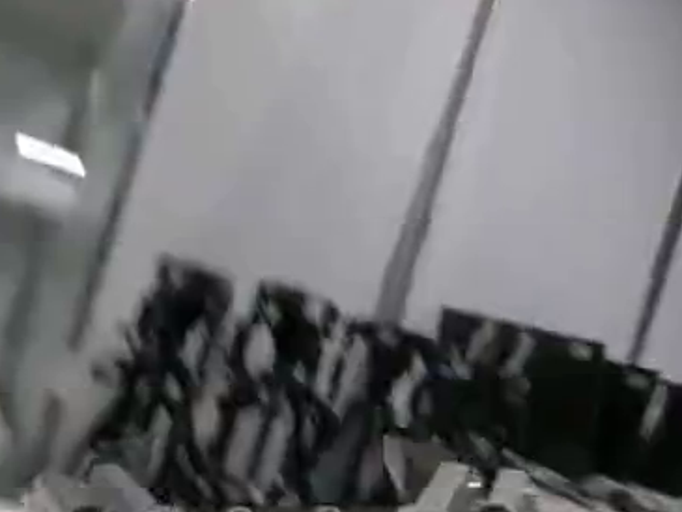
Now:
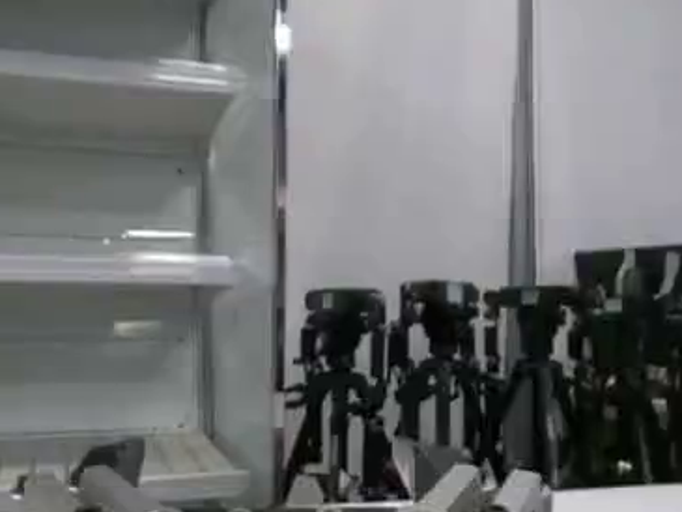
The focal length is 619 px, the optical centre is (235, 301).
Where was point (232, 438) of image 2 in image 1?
[19, 397]
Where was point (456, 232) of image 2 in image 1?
[340, 250]
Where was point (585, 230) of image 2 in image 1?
[460, 287]
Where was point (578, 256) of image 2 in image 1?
[445, 311]
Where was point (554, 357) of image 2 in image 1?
[391, 403]
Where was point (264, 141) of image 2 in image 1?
[149, 58]
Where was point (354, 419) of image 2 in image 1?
[162, 411]
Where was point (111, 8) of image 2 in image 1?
out of view
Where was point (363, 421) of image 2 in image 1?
[170, 416]
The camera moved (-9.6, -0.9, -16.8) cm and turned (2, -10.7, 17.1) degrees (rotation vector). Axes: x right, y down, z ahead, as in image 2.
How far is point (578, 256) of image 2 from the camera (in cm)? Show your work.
In image 1: (445, 311)
Lens distortion: small
With the camera's turn undone = (445, 311) rotated by (-2, 10.7, -17.1) degrees = (579, 248)
Parallax in y = 248 - 256 = -8 px, too small to triangulate
Estimated depth ≈ 204.0 cm
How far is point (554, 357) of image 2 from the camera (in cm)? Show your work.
In image 1: (391, 403)
Lens distortion: small
With the camera's turn undone = (391, 403) rotated by (-2, 10.7, -17.1) degrees = (550, 361)
Parallax in x = 550 - 554 = -4 px, too small to triangulate
Estimated depth ≈ 150.7 cm
